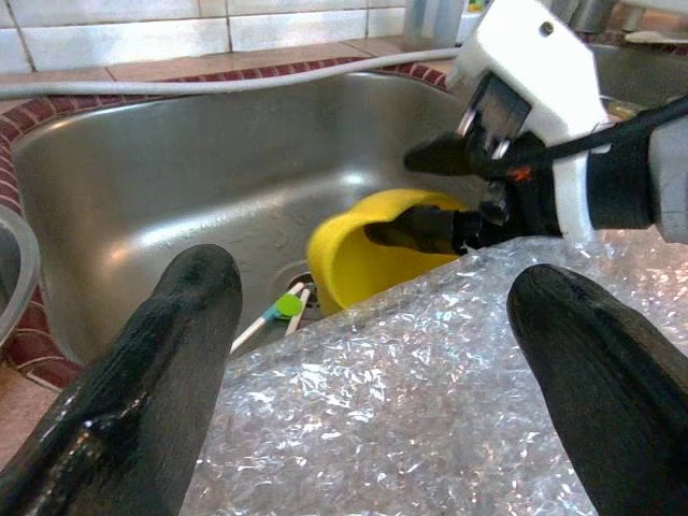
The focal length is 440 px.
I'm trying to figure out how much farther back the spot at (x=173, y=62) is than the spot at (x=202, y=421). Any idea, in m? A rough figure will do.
0.36 metres.

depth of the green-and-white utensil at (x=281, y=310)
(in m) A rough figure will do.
0.39 metres.

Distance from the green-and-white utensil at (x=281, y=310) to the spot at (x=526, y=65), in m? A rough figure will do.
0.28 metres.

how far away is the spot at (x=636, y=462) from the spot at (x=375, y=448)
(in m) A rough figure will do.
0.07 metres.

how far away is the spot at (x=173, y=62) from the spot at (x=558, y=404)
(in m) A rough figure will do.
0.48 metres.

